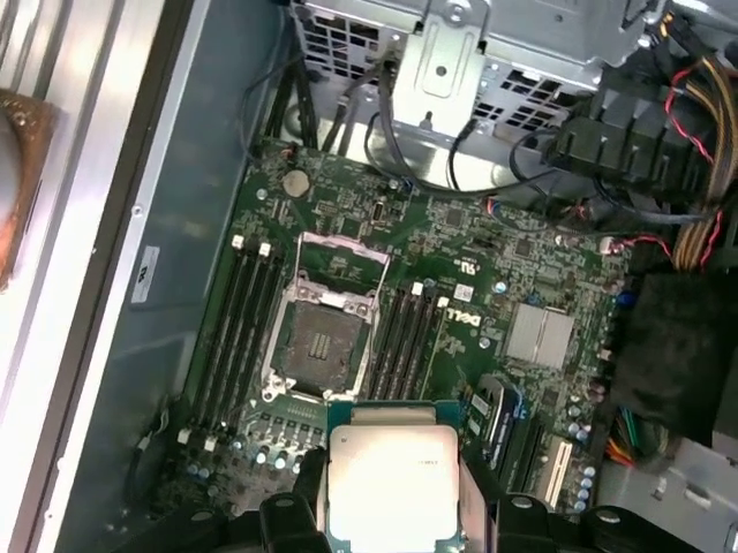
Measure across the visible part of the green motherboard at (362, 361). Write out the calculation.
True size ≈ 30.7 cm
Edge pixels: (204, 320), (590, 421)
Size in pixels = √((590 - 204)² + (421 - 320)²) = 399 px
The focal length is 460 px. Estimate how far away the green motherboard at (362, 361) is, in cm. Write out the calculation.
Distance from the camera = focal length · true size / size in pixels = 460 · 30.7 / 399 = 35.4 cm
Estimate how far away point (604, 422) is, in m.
0.336
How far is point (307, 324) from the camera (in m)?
0.347
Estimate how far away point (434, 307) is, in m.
0.346
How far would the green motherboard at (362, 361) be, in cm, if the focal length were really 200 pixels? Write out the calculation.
Distance from the camera = focal length · true size / size in pixels = 200 · 30.7 / 399 = 15.4 cm
